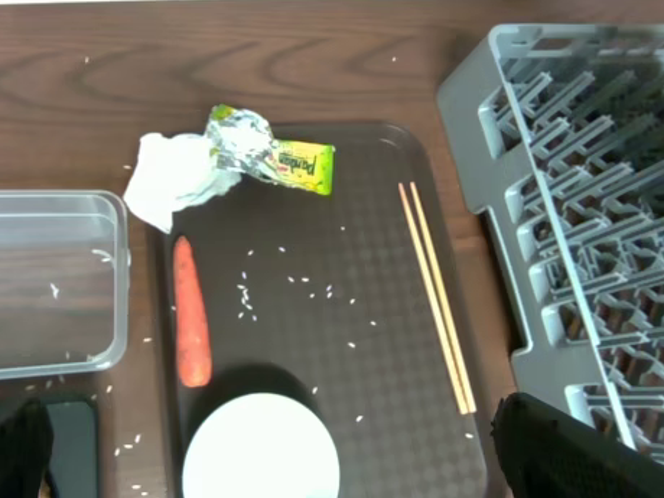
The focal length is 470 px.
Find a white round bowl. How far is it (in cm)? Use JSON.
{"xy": [260, 456], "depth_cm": 39.2}
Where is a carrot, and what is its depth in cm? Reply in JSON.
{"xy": [192, 339], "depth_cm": 39.6}
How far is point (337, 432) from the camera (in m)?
0.42
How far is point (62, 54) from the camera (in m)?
0.49
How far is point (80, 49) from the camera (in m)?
0.50
